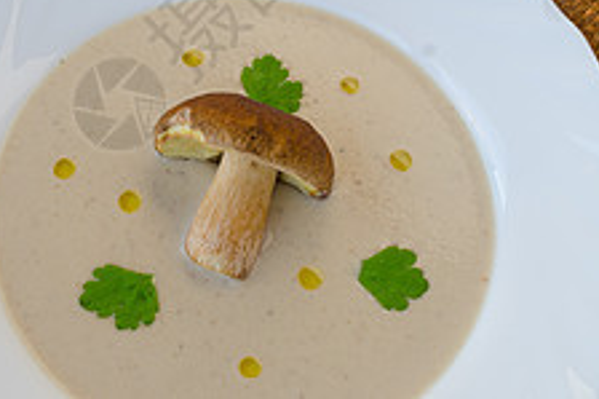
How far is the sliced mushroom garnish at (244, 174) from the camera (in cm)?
57.8
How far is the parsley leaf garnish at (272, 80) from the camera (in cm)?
61.6
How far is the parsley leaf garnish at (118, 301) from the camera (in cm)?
57.2
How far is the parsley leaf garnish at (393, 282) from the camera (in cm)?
57.8
